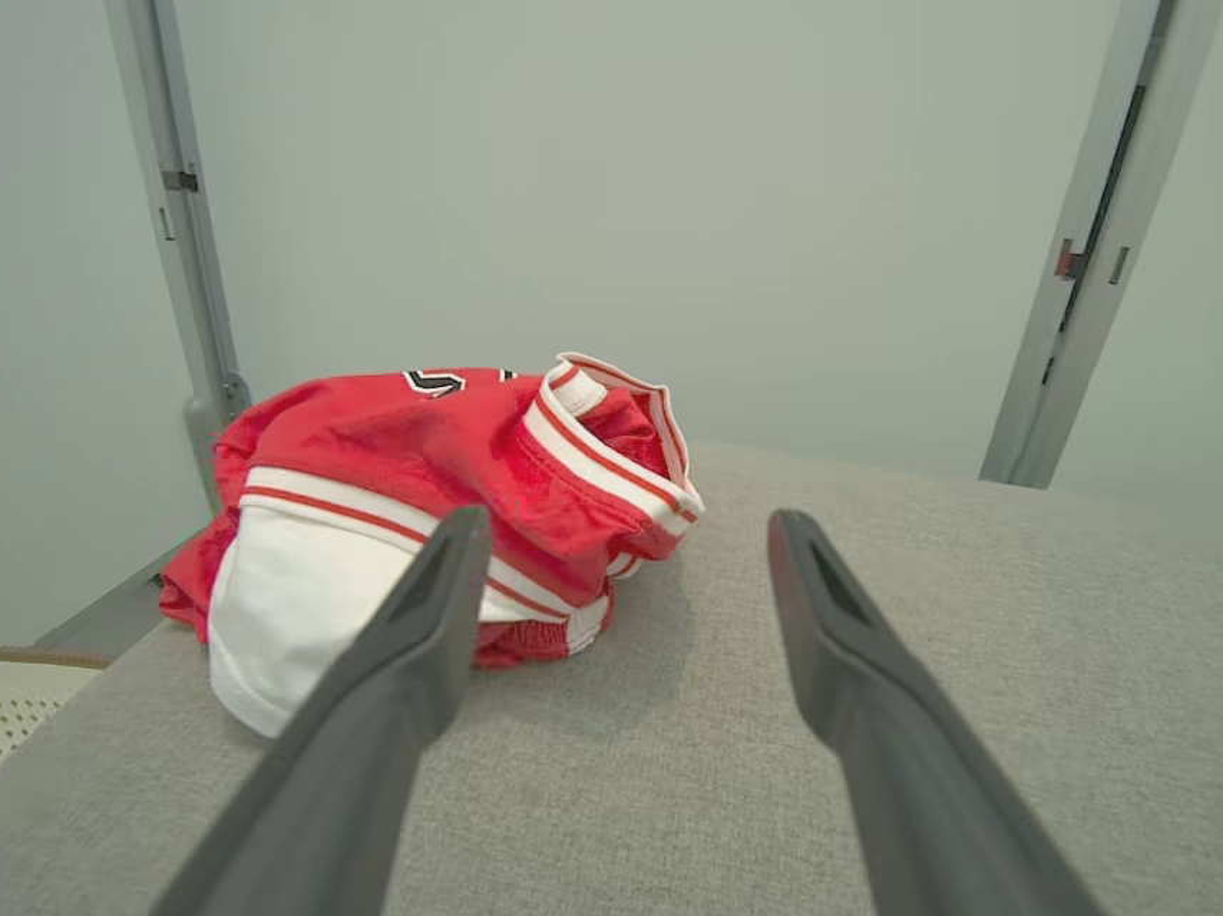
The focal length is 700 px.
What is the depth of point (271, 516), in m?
0.26
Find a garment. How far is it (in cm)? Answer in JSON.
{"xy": [360, 453], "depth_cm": 26.4}
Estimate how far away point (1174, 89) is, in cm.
57.6
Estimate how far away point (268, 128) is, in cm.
79.1
